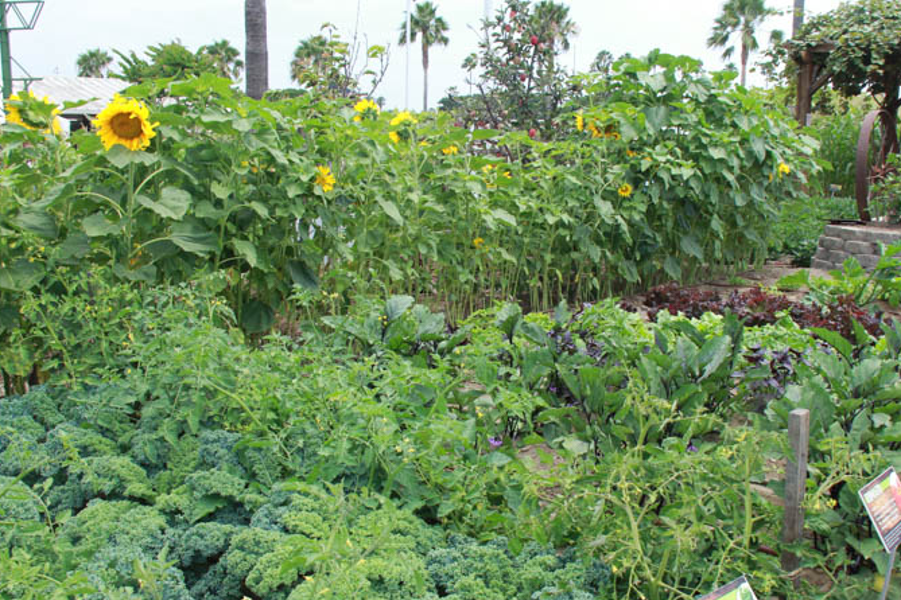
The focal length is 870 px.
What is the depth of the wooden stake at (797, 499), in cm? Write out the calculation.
Edge pixels: (800, 408), (790, 571)
True size ≈ 38.2 cm
Apparent size = sqrt((800 - 790)^2 + (571 - 408)^2) = 163 px
Depth = focal length * true size / apparent size = 870 * 38.2 / 163 = 203.9 cm
